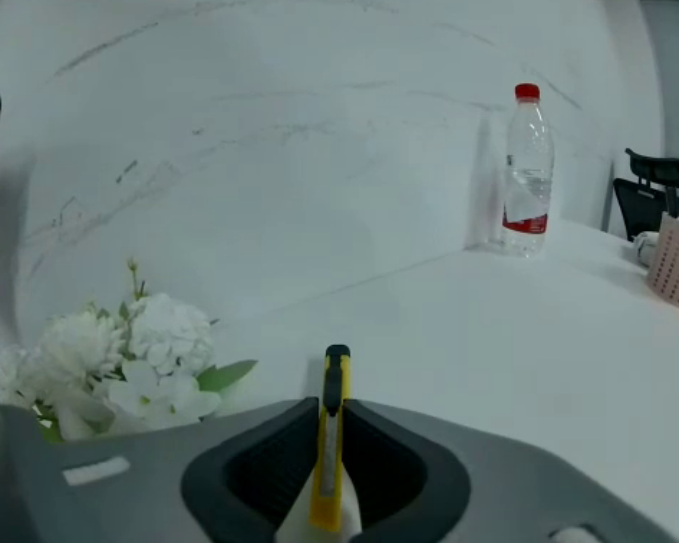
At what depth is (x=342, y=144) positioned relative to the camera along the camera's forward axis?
7.74 inches

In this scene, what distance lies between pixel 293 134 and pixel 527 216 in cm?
28.9

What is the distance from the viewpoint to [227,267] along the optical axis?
195mm

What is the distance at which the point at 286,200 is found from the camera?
0.20 meters

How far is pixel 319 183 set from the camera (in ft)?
0.66

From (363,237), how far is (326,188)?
66 millimetres

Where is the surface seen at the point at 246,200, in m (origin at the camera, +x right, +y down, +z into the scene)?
(-0.082, -0.065, 0.182)

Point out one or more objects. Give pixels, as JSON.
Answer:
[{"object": "pink holder", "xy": [678, 262]}, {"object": "red cap", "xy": [527, 92]}, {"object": "white table", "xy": [560, 351]}, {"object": "yellow utility knife", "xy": [330, 430]}]

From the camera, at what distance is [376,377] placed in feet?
0.46

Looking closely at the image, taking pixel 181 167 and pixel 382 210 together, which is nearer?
pixel 181 167

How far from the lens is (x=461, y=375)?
0.13m

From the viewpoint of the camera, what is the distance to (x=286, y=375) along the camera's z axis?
151 millimetres

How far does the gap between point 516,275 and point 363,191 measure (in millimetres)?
210

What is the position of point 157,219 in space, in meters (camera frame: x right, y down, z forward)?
(-0.159, -0.051, 0.156)

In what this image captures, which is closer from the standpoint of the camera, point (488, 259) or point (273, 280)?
point (273, 280)

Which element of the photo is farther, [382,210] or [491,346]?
[382,210]

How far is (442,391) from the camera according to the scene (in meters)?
0.12

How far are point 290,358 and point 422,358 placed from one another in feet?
0.34
